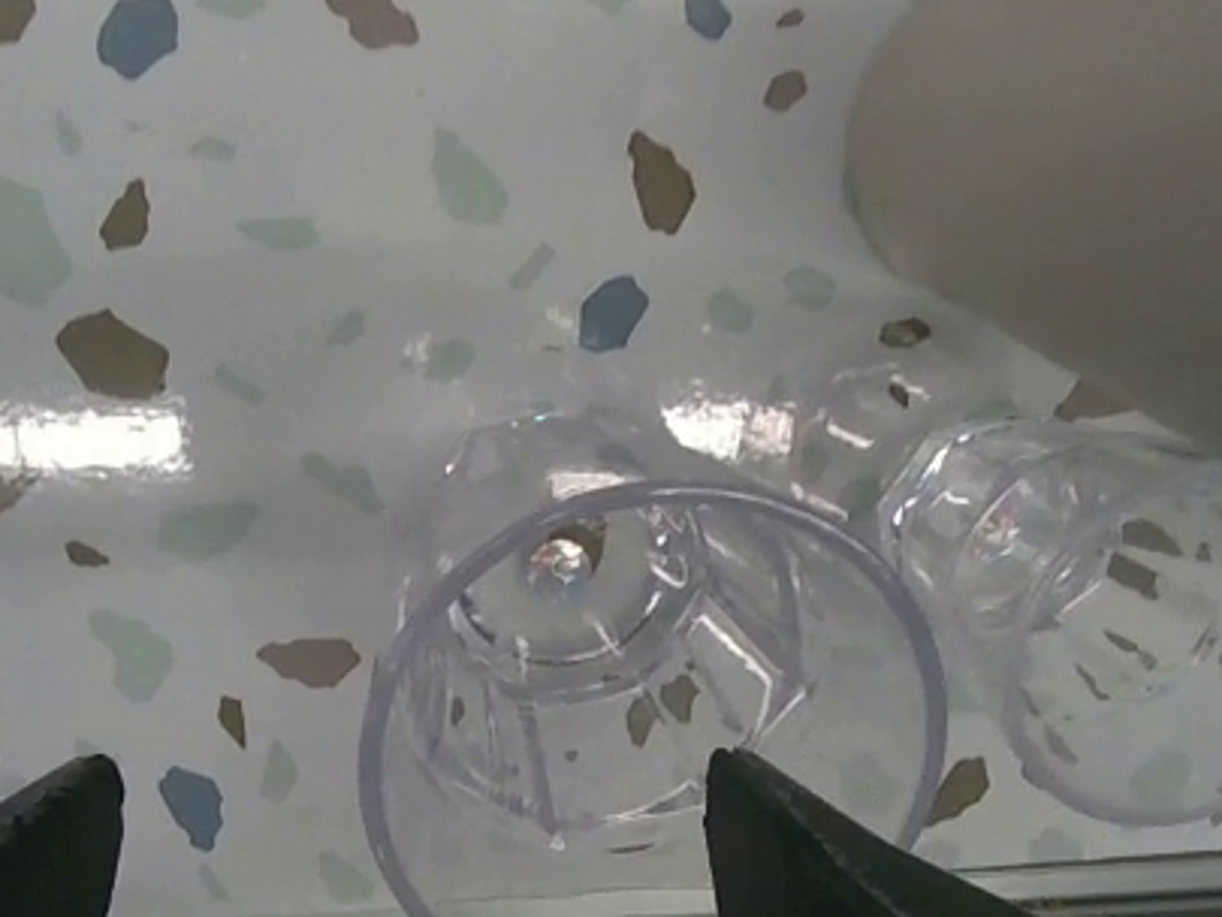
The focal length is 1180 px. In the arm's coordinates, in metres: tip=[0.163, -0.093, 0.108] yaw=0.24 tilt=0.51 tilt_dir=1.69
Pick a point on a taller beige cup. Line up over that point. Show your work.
Taller beige cup: at (1142, 140)
Spot straight below the gripper: (400, 528)
Offset right in the picture ≈ 0.075 m
Offset up in the picture ≈ 0.075 m
Picture right, in the arm's axes = (cos(yaw), sin(yaw)) = (cos(0.24), sin(0.24)) = (0.971, 0.238)
Picture up, in the arm's axes = (-sin(yaw), cos(yaw)) = (-0.238, 0.971)
Move = offset right × picture right + offset up × picture up = 0.075 × (0.971, 0.238) + 0.075 × (-0.238, 0.971) = (0.055, 0.091) m
New position = tip + move = (0.163, -0.093) + (0.055, 0.091) = (0.218, -0.002) m
Length of the move = √(0.055² + 0.091²) = 0.106 m
Lined up before moving (within 0.02 m)? 0.106 ≥ 0.02, so no
